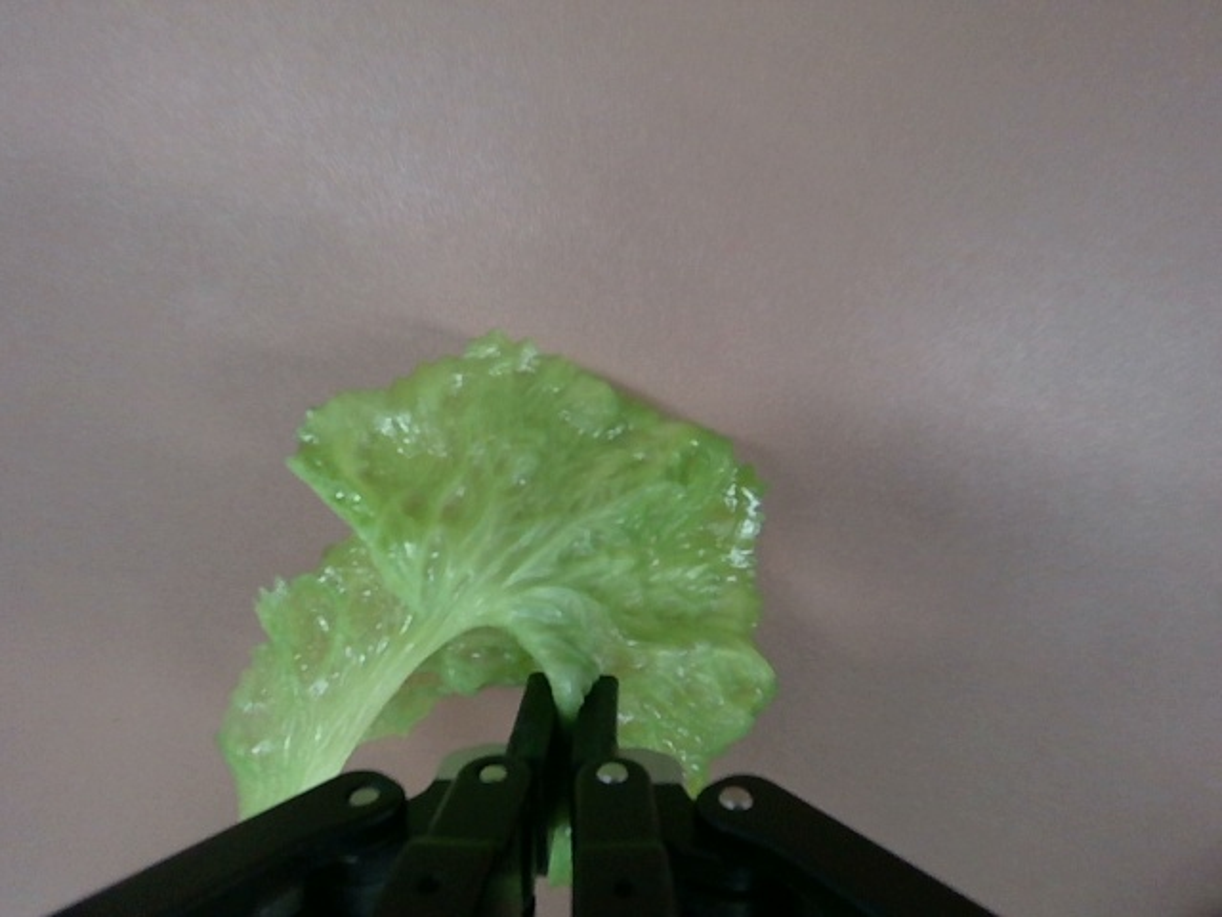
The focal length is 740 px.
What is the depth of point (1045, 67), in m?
0.201
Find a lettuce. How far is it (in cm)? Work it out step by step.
Pixel: (554, 530)
Edges: (292, 579), (753, 549)
Span in the image = √((753 − 292)² + (579 − 549)²) = 462 px
Physical span ≈ 10.9 cm
Depth = focal length × physical span / span in the image = 740 × 10.9 / 462 = 17.5 cm
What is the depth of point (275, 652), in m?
0.167
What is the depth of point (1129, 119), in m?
0.203
